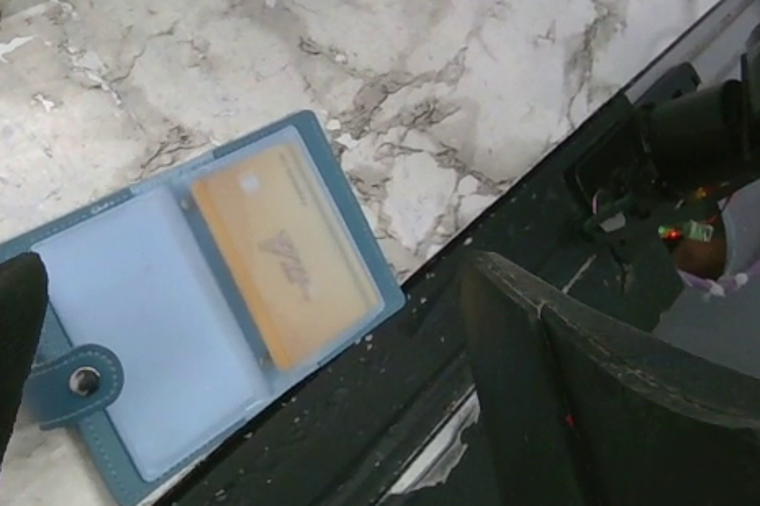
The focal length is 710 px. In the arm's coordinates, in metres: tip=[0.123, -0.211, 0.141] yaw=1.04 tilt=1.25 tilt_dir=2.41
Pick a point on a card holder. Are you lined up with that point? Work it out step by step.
Card holder: pixel (220, 272)
Where the gripper would land if it went straight down: (83, 327)
Offset right in the picture ≈ 0.053 m
Offset up in the picture ≈ 0.026 m
Picture right, in the arm's axes = (cos(yaw), sin(yaw)) = (cos(1.04), sin(1.04)) = (0.506, 0.862)
Picture up, in the arm's axes = (-sin(yaw), cos(yaw)) = (-0.862, 0.506)
Move = offset right * picture right + offset up * picture up = 0.053 * (0.506, 0.862) + 0.026 * (-0.862, 0.506) = (0.004, 0.059) m
Target = tip + move = (0.123, -0.211) + (0.004, 0.059) = (0.127, -0.152) m
Distance to move = sqrt(0.004^2 + 0.059^2) = 0.059 m
Lined up (within 0.02 m)? 0.059 >= 0.02, so no
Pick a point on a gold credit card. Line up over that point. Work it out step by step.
Gold credit card: pixel (267, 212)
Where the gripper would land if it went straight down: (83, 327)
Offset right in the picture ≈ 0.075 m
Offset up in the picture ≈ 0.053 m
Picture right, in the arm's axes = (cos(yaw), sin(yaw)) = (cos(1.04), sin(1.04)) = (0.506, 0.862)
Picture up, in the arm's axes = (-sin(yaw), cos(yaw)) = (-0.862, 0.506)
Move = offset right * picture right + offset up * picture up = 0.075 * (0.506, 0.862) + 0.053 * (-0.862, 0.506) = (-0.008, 0.091) m
Target = tip + move = (0.123, -0.211) + (-0.008, 0.091) = (0.115, -0.120) m
Distance to move = sqrt((-0.008)^2 + 0.091^2) = 0.091 m
Already lined up (within 0.02 m)? 0.091 >= 0.02, so no
